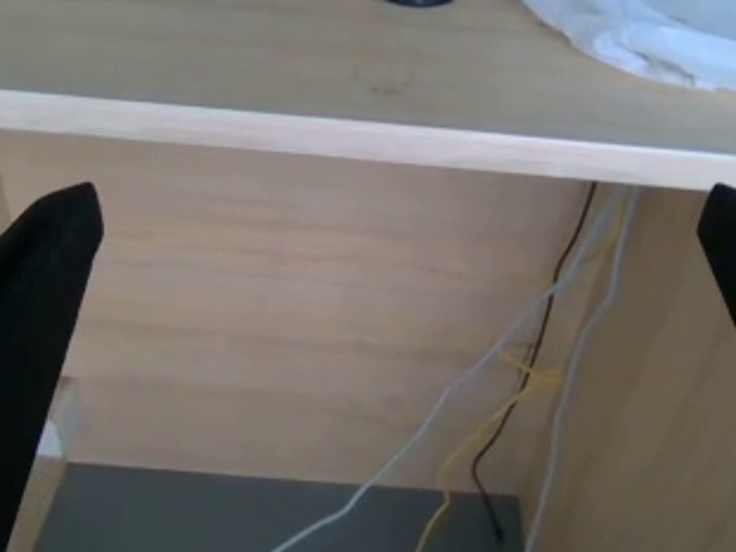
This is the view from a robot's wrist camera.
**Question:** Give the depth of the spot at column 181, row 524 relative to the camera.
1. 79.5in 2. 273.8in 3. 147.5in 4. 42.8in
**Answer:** 4. 42.8in

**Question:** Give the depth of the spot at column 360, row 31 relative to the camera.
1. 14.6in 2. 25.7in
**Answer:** 1. 14.6in

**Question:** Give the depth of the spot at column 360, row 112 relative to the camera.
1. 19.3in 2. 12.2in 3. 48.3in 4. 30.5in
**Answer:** 2. 12.2in

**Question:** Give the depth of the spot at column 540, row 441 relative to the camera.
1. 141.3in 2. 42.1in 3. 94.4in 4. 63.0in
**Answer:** 2. 42.1in

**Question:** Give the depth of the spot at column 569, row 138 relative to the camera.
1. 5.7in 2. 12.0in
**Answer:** 2. 12.0in

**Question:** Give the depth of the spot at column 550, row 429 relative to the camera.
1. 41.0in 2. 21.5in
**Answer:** 1. 41.0in

